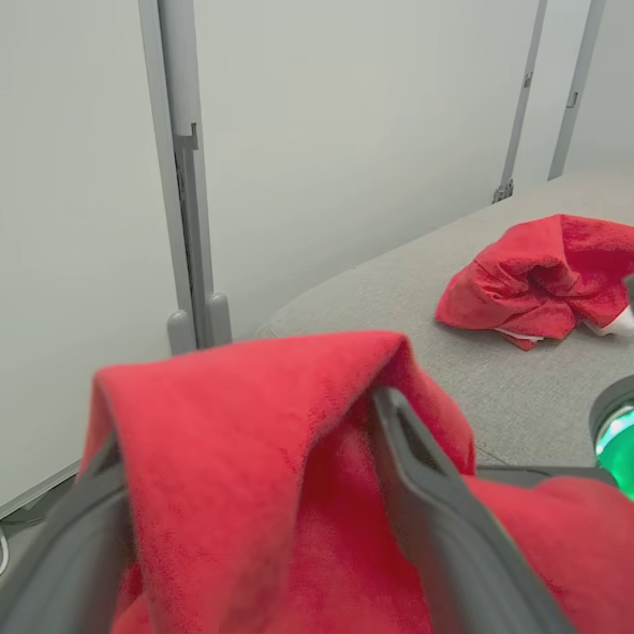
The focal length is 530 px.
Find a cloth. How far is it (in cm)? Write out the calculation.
Position in the image: (542, 280)
Opposite edges: (542, 339), (574, 215)
Size in pixels = sqrt((574 - 542)**2 + (339 - 215)**2) = 128 px
Real size ~ 11.6 cm
Distance = focal length * real size / size in pixels = 530 * 11.6 / 128 = 48.0 cm
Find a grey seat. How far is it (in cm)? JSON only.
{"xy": [524, 393], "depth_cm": 43.1}
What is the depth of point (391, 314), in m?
0.54
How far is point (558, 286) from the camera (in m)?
0.46
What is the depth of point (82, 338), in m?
0.70
